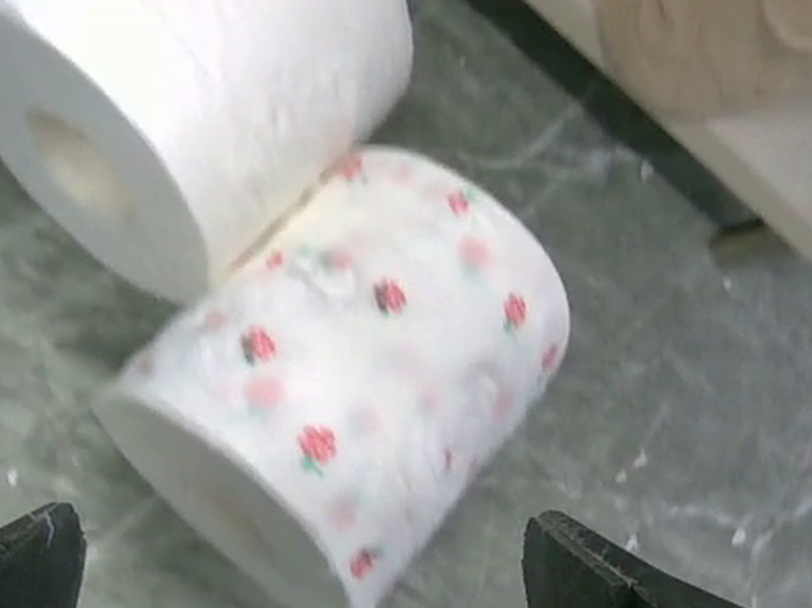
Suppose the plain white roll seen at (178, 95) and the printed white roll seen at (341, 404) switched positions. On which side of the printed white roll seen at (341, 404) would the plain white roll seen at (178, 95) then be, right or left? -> right
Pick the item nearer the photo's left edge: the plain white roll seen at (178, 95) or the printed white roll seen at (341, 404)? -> the plain white roll
